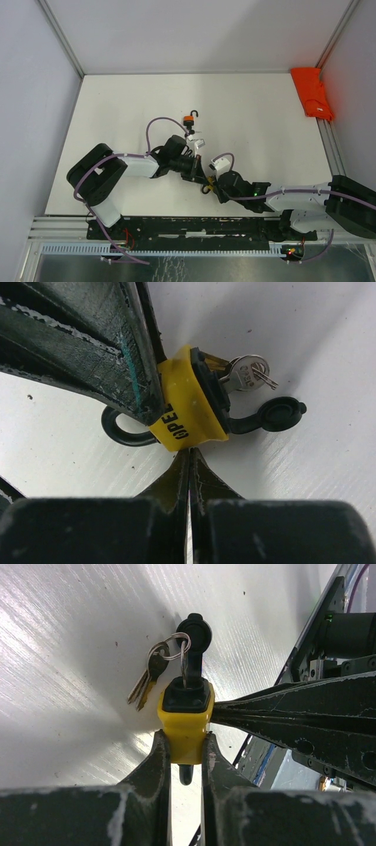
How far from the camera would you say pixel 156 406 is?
4.45 inches

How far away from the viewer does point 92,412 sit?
0.16 meters

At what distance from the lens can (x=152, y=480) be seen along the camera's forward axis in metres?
0.16

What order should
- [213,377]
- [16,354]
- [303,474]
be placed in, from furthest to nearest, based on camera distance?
[303,474] → [213,377] → [16,354]

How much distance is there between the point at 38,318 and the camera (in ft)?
0.26

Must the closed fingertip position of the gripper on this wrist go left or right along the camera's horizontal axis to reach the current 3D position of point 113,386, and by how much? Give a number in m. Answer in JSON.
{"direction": "left", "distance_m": 0.031}

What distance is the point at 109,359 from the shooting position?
0.10 meters

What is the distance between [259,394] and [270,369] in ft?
0.05

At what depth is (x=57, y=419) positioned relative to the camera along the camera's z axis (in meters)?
0.17

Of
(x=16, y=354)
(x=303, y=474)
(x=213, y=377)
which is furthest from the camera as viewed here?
(x=303, y=474)

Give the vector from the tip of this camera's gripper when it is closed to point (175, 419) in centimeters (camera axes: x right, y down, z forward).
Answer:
(-0.6, -1.9, -2.9)

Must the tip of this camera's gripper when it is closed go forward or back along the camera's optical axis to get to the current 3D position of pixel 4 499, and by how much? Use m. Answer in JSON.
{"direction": "forward", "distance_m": 0.027}

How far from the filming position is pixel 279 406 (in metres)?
0.13

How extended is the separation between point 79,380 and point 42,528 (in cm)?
7.7

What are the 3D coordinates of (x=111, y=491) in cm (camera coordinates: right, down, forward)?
(-4.9, 4.4, 16.4)

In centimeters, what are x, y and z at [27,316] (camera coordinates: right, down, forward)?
(-4.9, -3.2, 7.8)

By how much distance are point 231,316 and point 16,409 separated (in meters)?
0.15

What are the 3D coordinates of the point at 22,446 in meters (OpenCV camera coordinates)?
(-0.112, 0.016, 0.172)

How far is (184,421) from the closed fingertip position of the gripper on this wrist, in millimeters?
33

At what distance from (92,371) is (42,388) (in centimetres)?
9.0

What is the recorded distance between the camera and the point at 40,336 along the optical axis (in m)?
0.09

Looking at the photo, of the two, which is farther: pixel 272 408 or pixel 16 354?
pixel 272 408

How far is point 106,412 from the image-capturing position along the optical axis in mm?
141

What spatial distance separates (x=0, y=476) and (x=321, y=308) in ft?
0.75

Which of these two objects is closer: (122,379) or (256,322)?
(122,379)

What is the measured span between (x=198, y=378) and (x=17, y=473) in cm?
14.6
